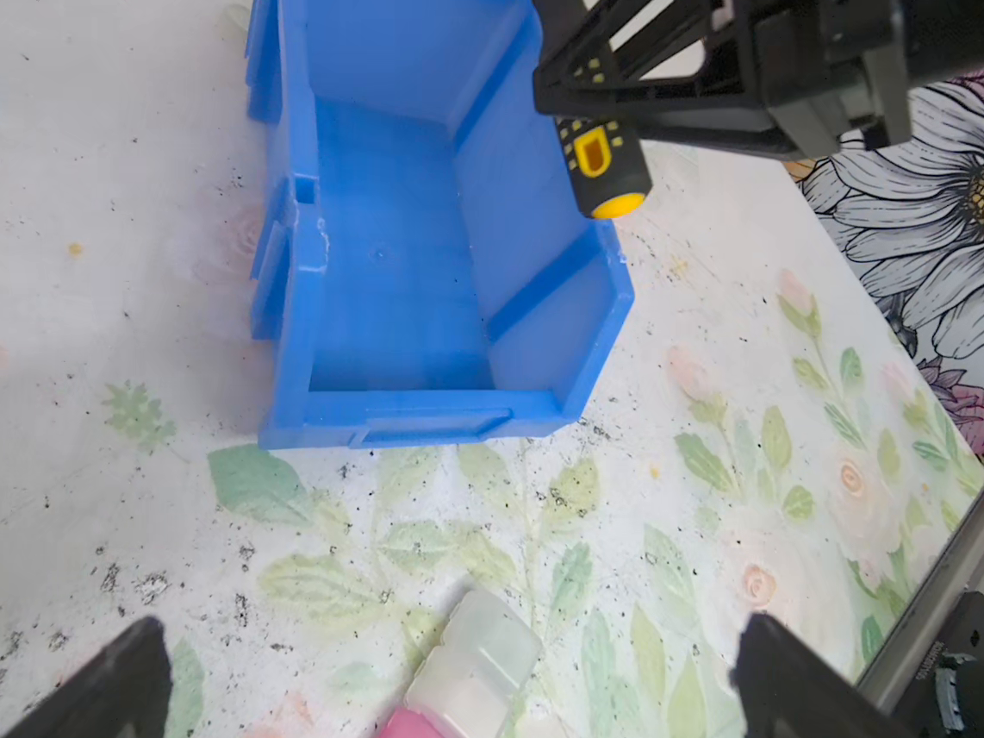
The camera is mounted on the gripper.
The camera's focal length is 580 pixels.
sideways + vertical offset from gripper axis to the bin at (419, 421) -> left by 19 millimeters; down by 58 millimeters
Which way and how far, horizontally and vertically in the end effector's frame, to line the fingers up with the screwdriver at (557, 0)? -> right by 34 millimeters; up by 93 millimeters
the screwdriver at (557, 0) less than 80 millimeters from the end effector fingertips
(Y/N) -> N
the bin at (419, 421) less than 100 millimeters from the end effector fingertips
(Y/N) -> N
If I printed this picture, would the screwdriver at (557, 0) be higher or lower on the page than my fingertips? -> higher
